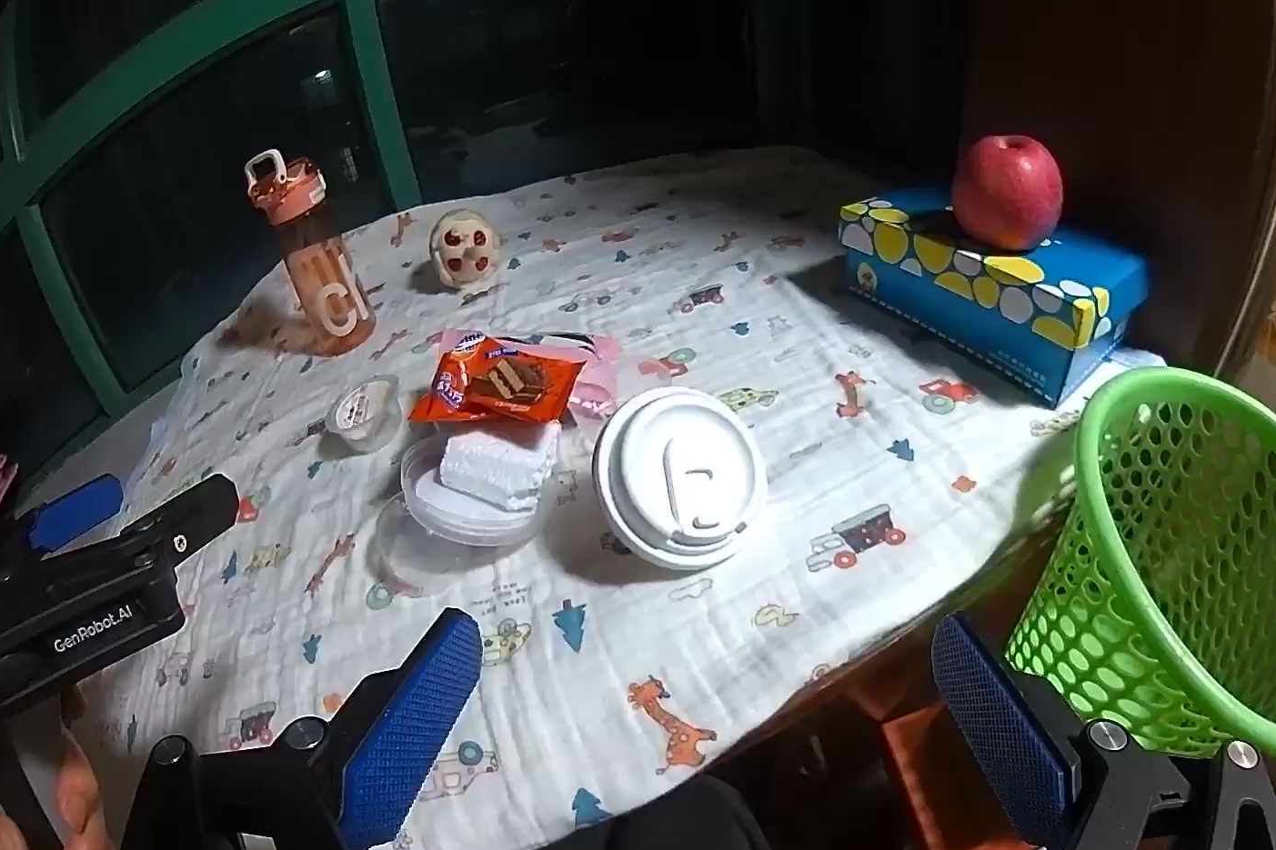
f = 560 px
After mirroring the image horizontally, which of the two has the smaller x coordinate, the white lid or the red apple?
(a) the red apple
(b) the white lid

a

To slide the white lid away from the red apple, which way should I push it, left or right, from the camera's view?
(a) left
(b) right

a

